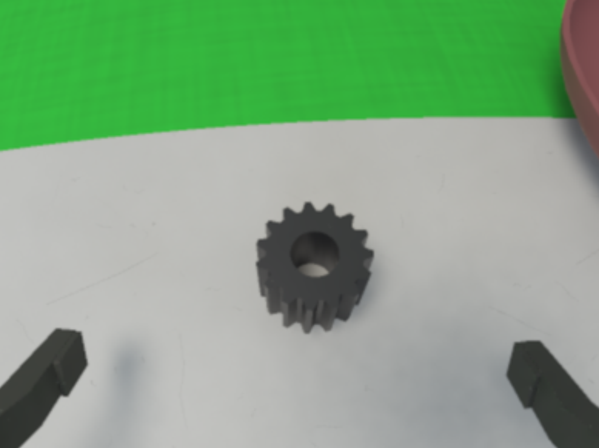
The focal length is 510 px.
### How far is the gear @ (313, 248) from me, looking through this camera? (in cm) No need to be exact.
~15 cm

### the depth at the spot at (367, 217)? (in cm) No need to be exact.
~17 cm

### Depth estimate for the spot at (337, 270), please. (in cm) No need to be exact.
~13 cm

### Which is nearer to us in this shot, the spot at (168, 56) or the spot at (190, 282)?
the spot at (190, 282)

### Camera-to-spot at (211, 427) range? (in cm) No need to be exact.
~14 cm

